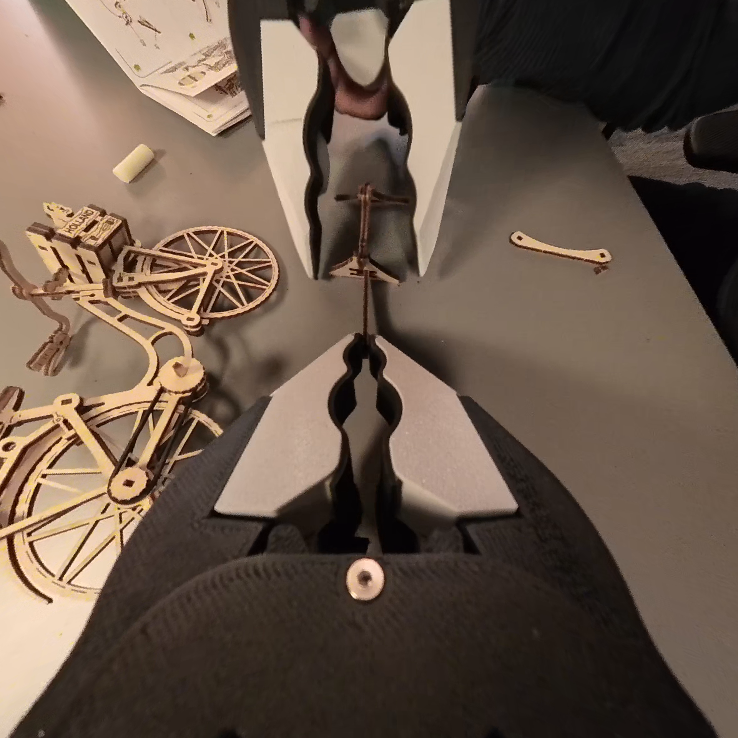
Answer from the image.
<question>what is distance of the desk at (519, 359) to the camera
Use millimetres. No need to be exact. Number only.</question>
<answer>163</answer>
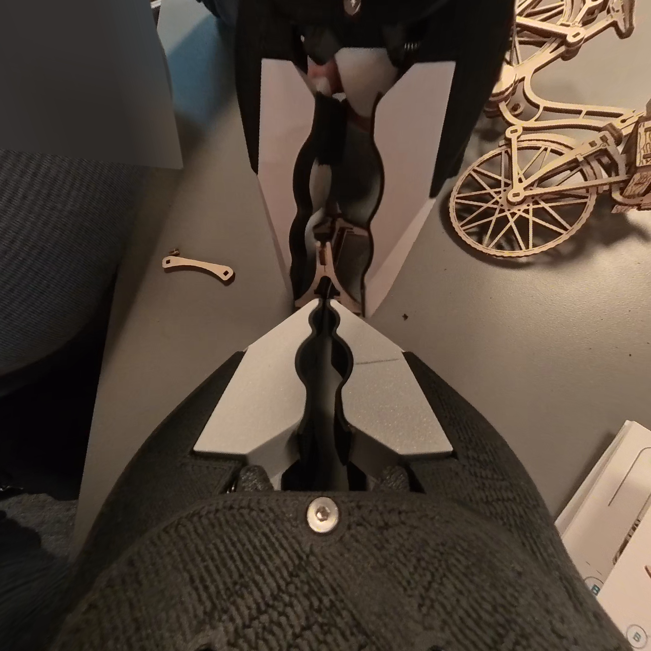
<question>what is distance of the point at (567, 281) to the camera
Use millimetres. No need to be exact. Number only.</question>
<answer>142</answer>
